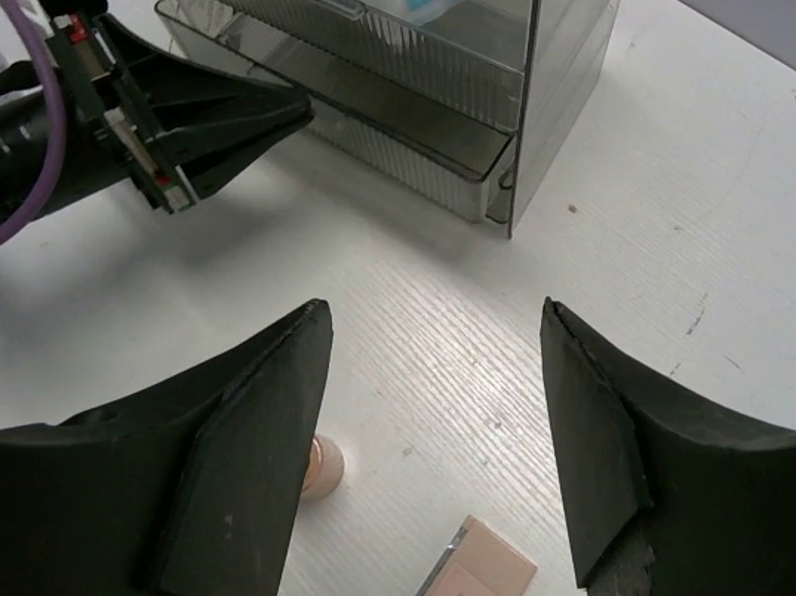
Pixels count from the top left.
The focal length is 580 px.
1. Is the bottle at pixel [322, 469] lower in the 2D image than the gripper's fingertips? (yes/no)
Yes.
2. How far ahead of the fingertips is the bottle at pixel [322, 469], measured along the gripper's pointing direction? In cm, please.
2.0 centimeters in the pointing direction.
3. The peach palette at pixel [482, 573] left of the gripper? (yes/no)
No
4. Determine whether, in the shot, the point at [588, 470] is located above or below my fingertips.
In the shot, the point at [588, 470] is below the fingertips.
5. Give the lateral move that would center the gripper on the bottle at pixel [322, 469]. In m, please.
About 0.066 meters left.
